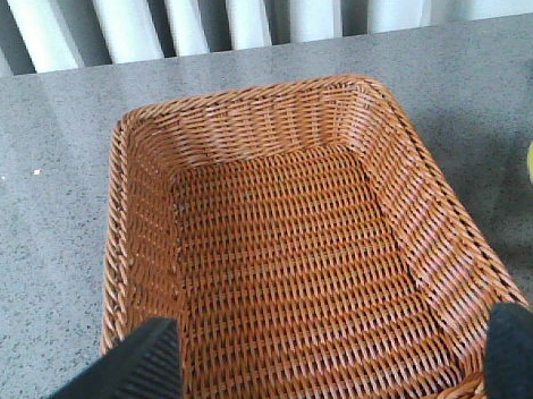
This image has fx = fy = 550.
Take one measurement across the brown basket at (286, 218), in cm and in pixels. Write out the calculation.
True span ~ 24.1 cm
Edge pixels: (103, 317), (468, 217)
Span in pixels = sqrt((468 - 103)**2 + (317 - 217)**2) = 378 px
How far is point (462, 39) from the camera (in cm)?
72.6
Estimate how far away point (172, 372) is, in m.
0.107
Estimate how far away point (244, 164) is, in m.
0.516
